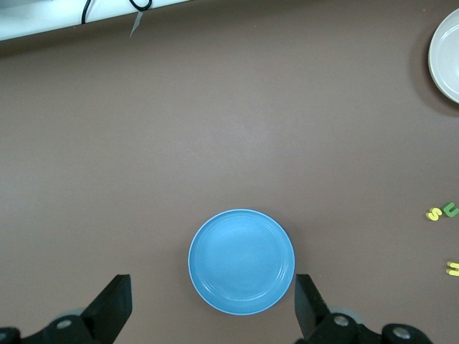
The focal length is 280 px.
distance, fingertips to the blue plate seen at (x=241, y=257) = 38.2 centimetres
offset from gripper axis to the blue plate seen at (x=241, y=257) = right 2.8 centimetres and down 12.8 centimetres
